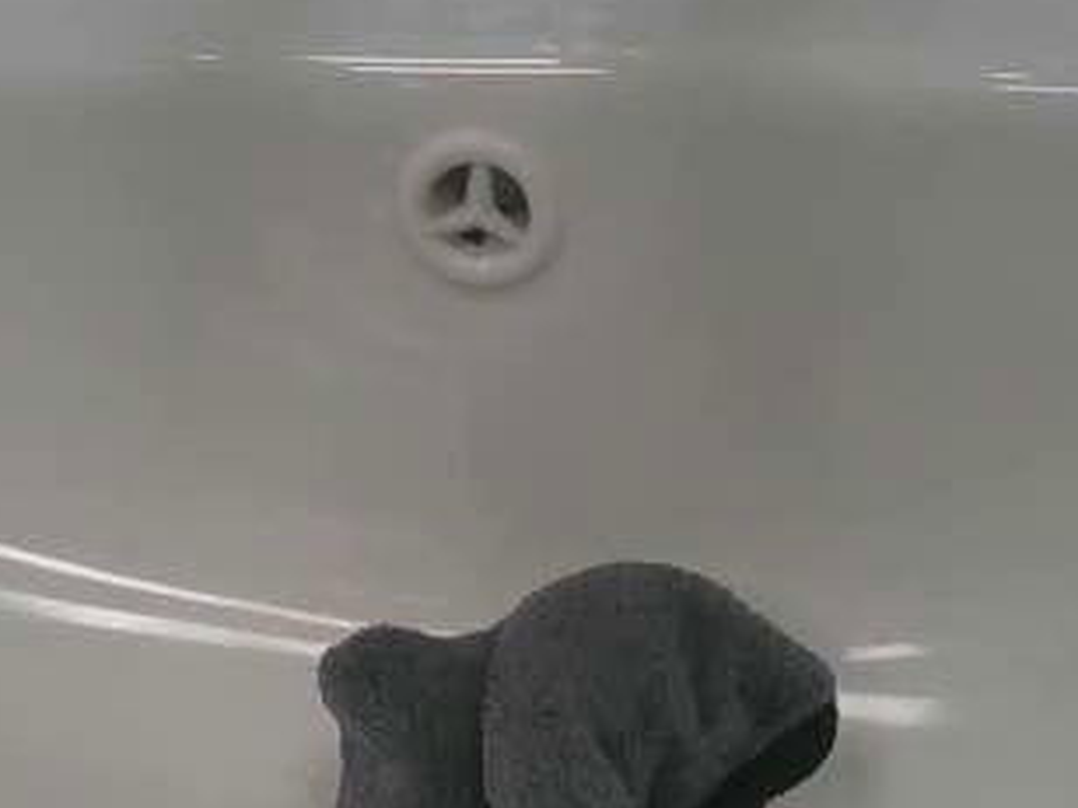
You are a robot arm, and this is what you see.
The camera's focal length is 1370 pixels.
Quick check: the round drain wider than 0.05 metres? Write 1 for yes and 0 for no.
0
